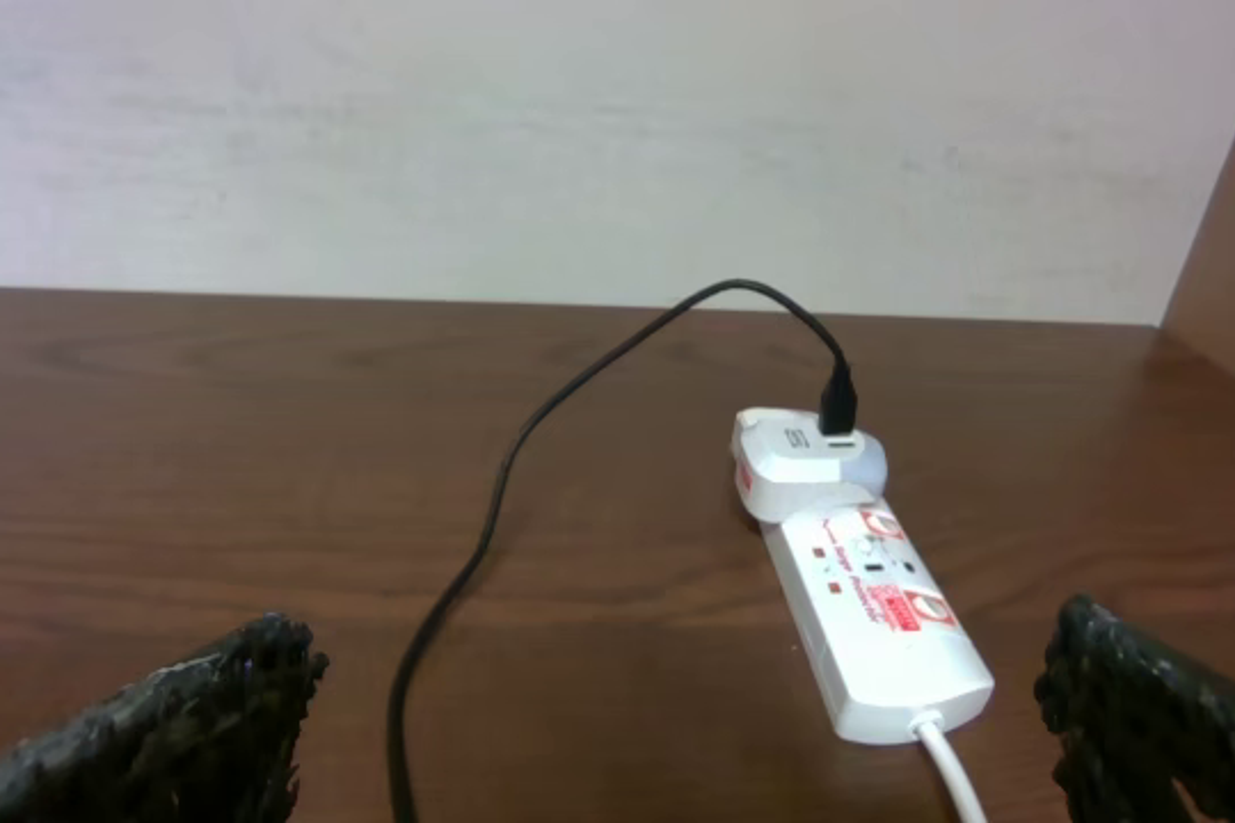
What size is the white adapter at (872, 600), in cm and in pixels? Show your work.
Actual size ≈ 15.4 cm
Edge pixels: (796, 412), (925, 732)
Size in pixels = √((925 - 796)² + (732 - 412)²) = 345 px
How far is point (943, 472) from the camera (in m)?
0.447
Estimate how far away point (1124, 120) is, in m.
0.599
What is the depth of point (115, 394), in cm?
45.3
